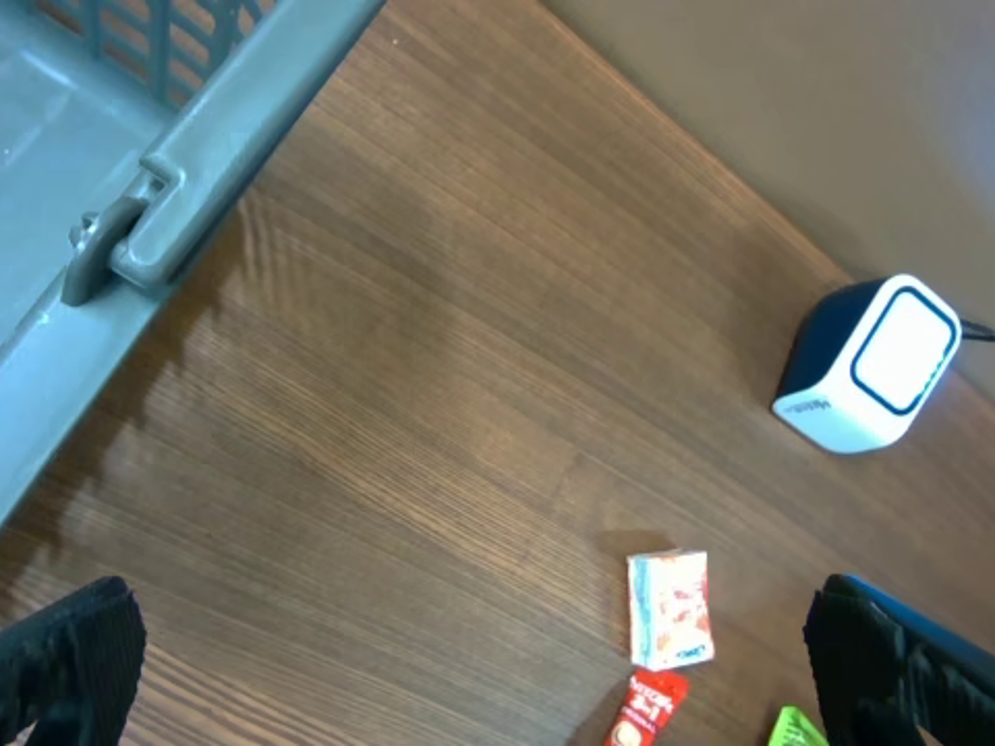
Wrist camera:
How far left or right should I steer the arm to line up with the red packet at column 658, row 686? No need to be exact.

right: 12cm

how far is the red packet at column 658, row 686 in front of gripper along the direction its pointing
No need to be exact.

24cm

